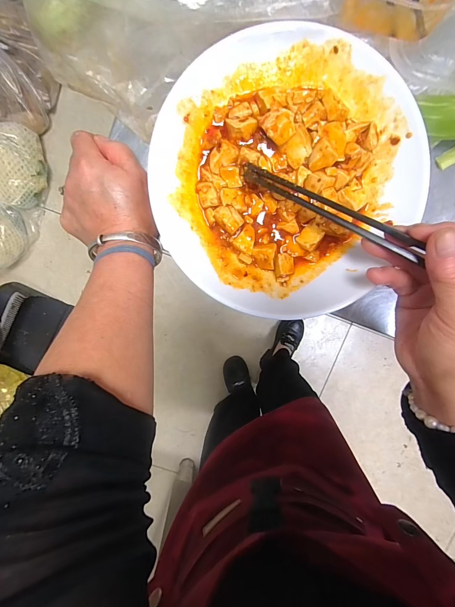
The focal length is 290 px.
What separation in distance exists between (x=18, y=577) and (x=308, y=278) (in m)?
0.241

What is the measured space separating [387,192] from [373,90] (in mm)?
75

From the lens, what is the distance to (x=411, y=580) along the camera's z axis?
185 mm

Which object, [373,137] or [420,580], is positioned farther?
[373,137]

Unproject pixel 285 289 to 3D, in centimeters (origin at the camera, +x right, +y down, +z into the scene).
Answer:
(4.9, -1.2, 24.7)

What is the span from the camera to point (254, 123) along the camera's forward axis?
8.91 inches

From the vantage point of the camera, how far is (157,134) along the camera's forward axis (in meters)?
0.213

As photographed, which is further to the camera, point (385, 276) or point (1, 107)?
point (1, 107)

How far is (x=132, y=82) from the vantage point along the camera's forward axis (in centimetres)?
23.1

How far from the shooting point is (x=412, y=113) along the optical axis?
0.723ft

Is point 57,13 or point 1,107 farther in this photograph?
point 1,107

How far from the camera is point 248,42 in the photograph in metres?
0.210

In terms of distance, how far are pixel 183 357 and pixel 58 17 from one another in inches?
37.95

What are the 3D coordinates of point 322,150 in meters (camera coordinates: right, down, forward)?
(0.072, -0.116, 0.221)

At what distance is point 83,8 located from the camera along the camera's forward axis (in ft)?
0.657

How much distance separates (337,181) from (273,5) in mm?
121

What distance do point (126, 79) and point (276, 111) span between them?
0.122 m

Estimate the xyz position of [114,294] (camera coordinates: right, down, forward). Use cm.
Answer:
(-8.1, -0.6, 21.0)

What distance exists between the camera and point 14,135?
2.911ft

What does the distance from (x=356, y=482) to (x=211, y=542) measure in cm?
28.8

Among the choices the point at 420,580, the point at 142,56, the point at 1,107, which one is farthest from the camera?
the point at 1,107

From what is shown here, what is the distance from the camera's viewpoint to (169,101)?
0.690 feet

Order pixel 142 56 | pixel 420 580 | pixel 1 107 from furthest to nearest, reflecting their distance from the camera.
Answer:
pixel 1 107 > pixel 142 56 > pixel 420 580
